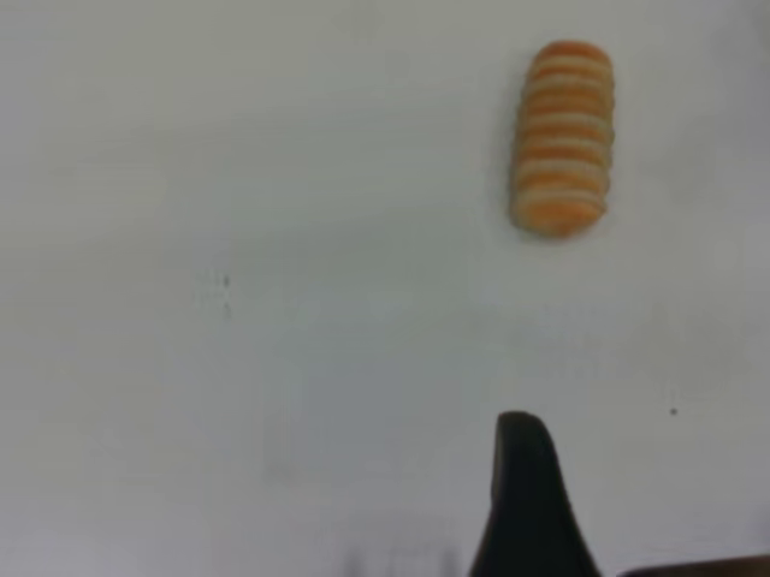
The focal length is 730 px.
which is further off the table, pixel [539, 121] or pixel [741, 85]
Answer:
The one that's higher is pixel [539, 121].
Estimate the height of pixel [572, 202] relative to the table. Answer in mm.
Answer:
Relative to the table, the height of pixel [572, 202] is 38 mm.
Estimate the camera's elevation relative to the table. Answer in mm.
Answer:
The camera is 457 mm above the table.
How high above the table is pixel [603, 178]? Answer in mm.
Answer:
Relative to the table, the height of pixel [603, 178] is 33 mm.
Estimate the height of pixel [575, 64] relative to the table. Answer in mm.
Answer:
Measured up from the table, pixel [575, 64] is at 37 mm.
